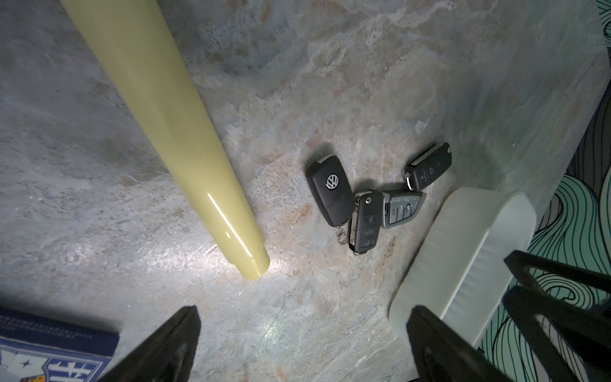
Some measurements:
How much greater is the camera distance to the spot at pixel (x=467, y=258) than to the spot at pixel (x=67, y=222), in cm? ~11.6 cm
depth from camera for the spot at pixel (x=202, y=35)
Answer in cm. ~13.0 cm
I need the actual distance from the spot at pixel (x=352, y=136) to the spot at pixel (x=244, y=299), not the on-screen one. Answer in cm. ~17.2 cm
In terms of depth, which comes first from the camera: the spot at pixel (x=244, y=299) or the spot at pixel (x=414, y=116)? the spot at pixel (x=244, y=299)
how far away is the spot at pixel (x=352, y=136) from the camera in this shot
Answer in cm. ~20.1 cm
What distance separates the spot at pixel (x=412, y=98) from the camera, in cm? ~22.2 cm
